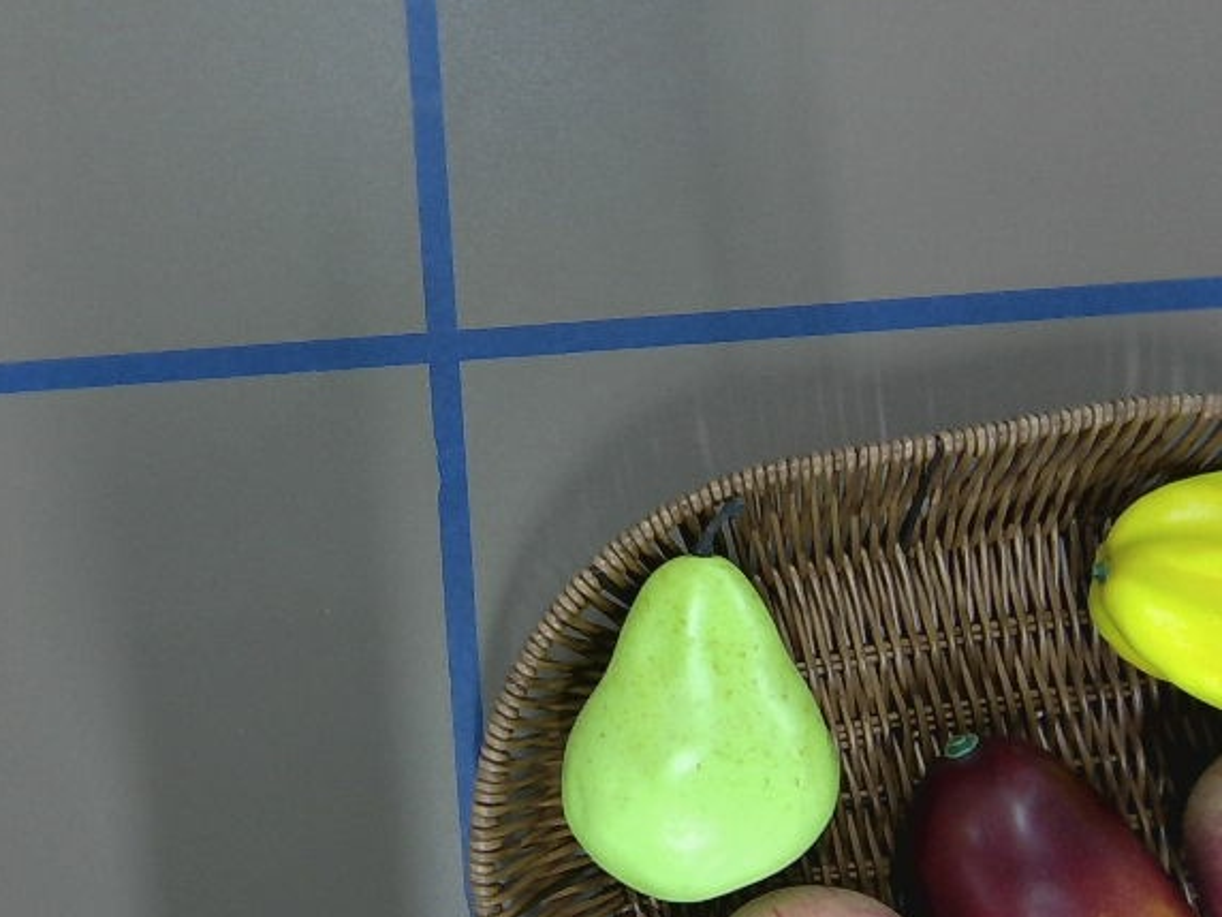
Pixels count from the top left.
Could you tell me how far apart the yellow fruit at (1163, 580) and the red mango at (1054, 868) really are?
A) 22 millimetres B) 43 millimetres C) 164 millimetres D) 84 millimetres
D
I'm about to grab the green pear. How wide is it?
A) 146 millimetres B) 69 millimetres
B
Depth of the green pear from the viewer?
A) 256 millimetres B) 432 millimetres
A
